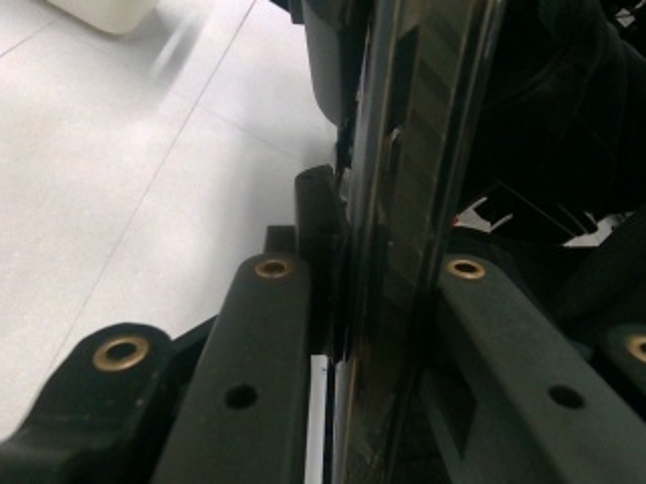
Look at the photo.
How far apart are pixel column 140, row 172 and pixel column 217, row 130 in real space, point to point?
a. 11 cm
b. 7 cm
b
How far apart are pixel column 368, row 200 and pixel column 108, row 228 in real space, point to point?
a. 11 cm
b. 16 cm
b
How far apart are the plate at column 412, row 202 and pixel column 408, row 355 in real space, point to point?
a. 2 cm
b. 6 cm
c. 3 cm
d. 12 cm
c
